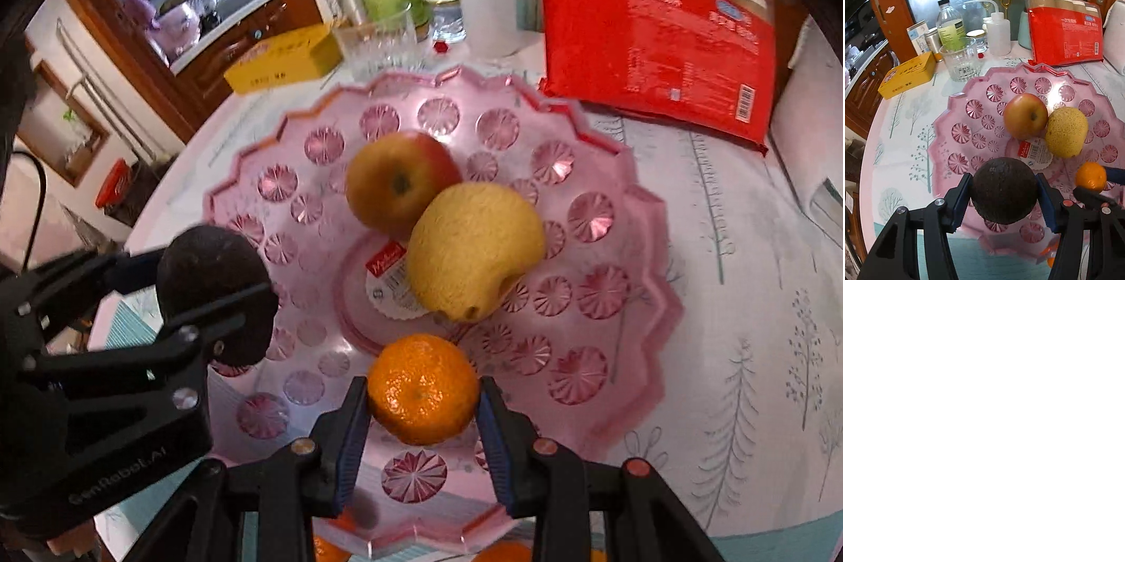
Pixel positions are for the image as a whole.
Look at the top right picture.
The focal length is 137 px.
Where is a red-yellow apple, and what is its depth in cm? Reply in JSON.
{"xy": [1025, 116], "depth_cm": 17.1}
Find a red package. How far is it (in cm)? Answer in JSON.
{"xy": [1066, 33], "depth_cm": 21.6}
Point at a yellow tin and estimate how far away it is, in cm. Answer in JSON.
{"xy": [908, 74], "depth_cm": 26.4}
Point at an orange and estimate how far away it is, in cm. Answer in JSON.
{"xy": [1090, 176], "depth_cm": 11.9}
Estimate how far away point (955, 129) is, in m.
0.179
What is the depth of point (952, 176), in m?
0.150
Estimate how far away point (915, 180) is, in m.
0.201
